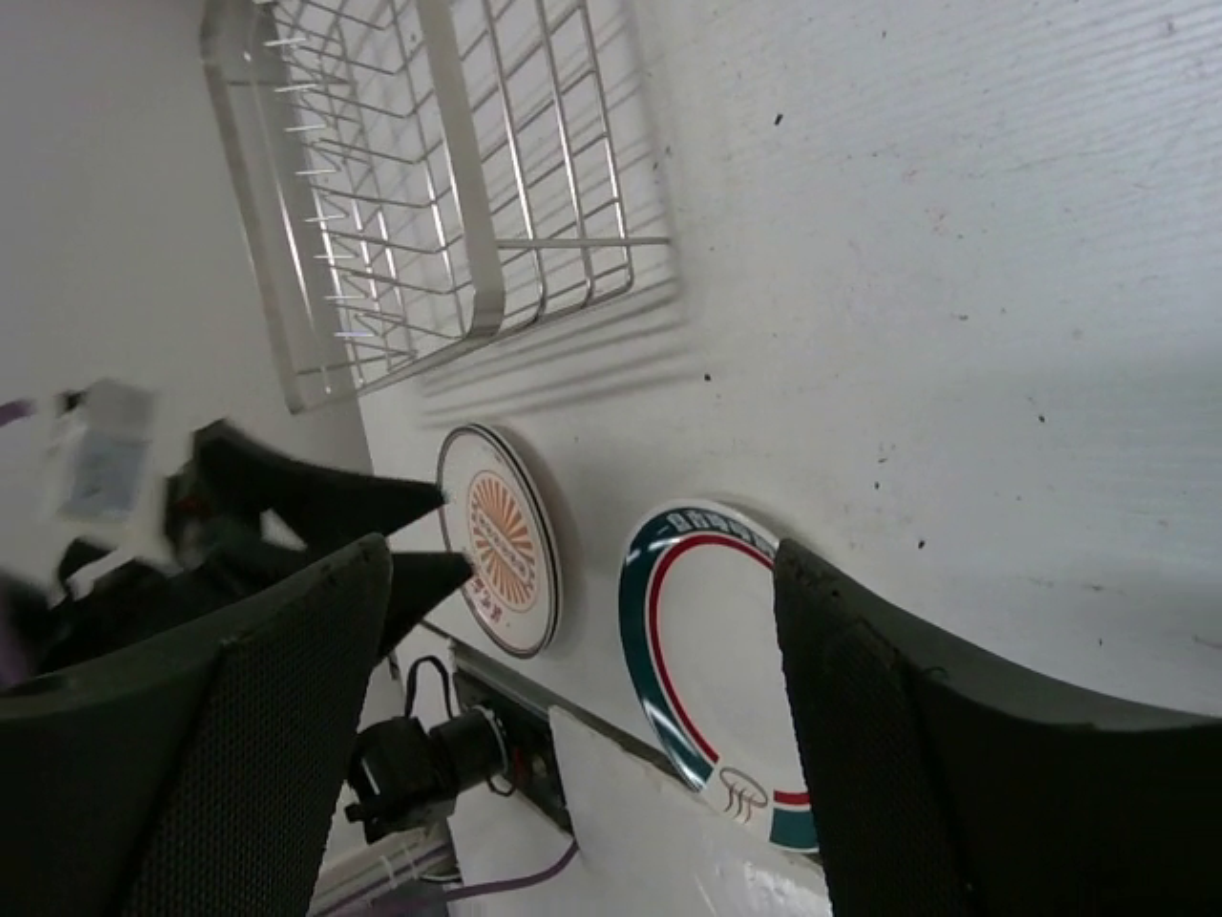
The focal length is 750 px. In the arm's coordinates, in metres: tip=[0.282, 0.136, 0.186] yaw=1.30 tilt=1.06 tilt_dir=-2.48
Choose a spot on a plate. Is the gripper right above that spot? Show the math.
Plate: pixel (697, 631)
Spot straight below the gripper: (1023, 422)
Error right in the picture ≈ -0.153 m
Error up in the picture ≈ -0.157 m
Picture right, in the arm's axes = (cos(yaw), sin(yaw)) = (cos(1.30), sin(1.30)) = (0.267, 0.964)
Picture up, in the arm's axes = (-sin(yaw), cos(yaw)) = (-0.964, 0.267)
Move = error right × picture right + error up × picture up = -0.153 × (0.267, 0.964) + (-0.157) × (-0.964, 0.267) = (0.110, -0.189) m
Target = tip + move = (0.282, 0.136) + (0.110, -0.189) = (0.392, -0.053) m
Distance to move = √(0.110² + (-0.189)²) = 0.219 m
Lined up (within 0.02 m)? 0.219 ≥ 0.02, so no
